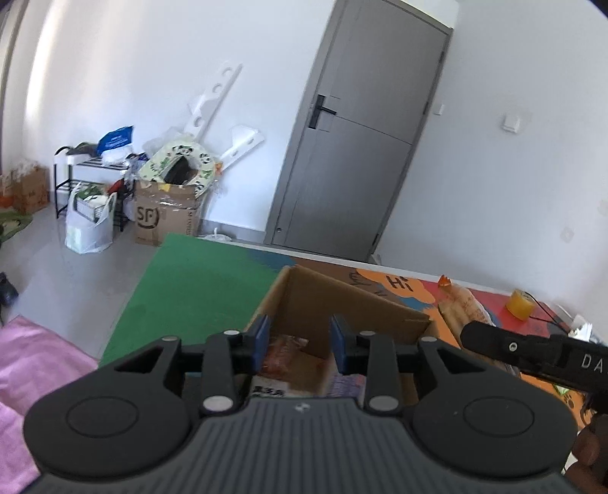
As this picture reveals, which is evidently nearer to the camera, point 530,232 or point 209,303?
point 209,303

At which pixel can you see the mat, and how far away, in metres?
[198, 285], 0.348 metres

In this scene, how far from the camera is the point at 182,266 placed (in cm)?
37.0

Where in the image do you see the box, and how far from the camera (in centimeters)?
(342,304), 25.4 centimeters

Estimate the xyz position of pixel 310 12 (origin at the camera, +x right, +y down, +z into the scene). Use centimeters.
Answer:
(5.4, -150.0, 128.4)

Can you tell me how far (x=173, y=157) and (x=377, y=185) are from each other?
1.368 m

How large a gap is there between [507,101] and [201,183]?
5.567ft

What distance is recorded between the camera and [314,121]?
5.462 ft

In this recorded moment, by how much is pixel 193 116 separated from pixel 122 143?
1.718 ft

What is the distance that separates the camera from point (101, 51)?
114.3cm

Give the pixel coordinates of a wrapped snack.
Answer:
(467, 308)

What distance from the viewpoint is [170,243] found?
41.2cm

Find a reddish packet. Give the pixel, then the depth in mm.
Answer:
(285,357), 265 mm

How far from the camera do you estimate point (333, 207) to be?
78.26 inches

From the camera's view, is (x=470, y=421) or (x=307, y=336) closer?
(x=470, y=421)

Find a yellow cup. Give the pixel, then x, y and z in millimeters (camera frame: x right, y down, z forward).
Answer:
[520, 304], at (548, 127, 548)

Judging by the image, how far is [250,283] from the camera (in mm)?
388

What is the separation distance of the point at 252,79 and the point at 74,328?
5.389 feet

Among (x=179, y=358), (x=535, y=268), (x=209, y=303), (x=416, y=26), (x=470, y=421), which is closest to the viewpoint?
(x=470, y=421)

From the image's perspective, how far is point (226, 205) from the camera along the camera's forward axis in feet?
6.077

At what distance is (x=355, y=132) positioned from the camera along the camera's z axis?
173.6cm

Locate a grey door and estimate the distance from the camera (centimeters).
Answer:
(365, 144), 178.9 centimeters

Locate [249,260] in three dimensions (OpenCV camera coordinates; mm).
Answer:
(-81, 9, 439)
